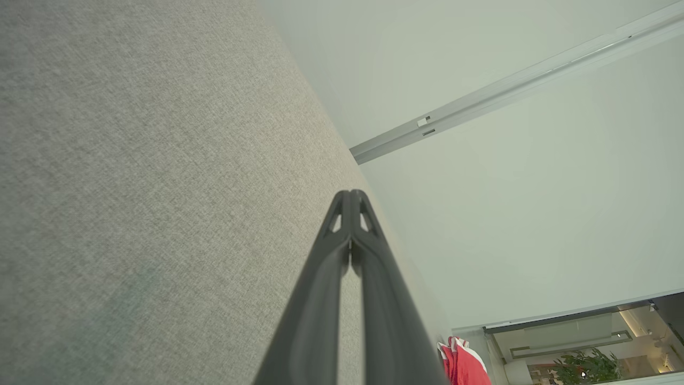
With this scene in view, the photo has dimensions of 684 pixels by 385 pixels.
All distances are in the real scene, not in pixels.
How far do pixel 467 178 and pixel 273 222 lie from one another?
26.49 inches

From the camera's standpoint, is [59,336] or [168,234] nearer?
[59,336]

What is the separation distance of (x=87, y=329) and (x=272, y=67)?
27.6cm

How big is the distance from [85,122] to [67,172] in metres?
0.027

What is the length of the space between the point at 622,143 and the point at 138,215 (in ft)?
2.995

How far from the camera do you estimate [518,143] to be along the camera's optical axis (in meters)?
0.656

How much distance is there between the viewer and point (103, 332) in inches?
4.10

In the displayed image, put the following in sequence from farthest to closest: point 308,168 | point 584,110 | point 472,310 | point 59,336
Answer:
point 472,310, point 584,110, point 308,168, point 59,336

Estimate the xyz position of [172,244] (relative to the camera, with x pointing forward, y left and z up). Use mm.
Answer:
(138, 92, -32)

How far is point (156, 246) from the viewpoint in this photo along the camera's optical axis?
132 mm

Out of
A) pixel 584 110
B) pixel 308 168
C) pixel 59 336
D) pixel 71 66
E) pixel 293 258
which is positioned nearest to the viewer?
pixel 59 336

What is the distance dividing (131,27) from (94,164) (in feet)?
0.327

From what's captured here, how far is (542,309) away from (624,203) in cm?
46.5

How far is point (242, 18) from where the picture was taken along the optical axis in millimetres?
278

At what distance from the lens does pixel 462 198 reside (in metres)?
0.774

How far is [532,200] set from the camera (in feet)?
2.364

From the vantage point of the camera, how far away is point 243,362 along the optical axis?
0.152 m

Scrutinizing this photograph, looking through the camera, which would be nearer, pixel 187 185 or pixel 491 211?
pixel 187 185

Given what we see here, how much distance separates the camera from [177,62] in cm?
18.0

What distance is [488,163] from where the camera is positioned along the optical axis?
0.703 metres

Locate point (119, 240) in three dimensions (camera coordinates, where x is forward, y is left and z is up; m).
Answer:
(0.119, 0.105, -0.026)

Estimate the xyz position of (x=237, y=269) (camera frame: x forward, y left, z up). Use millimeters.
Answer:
(167, 68, -54)
